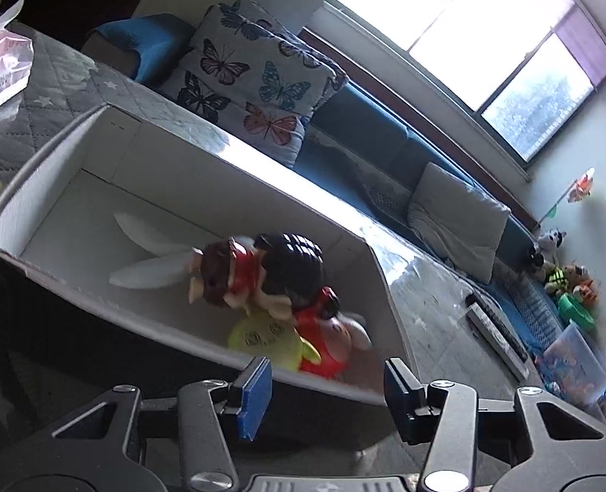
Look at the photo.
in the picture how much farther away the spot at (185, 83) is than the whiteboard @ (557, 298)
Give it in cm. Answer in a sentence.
I don't see any whiteboard in this image.
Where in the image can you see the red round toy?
(323, 349)
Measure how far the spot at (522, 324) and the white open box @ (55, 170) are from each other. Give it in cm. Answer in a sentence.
The distance is about 217.4 centimeters.
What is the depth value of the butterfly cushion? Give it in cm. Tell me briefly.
About 144.4 centimeters.
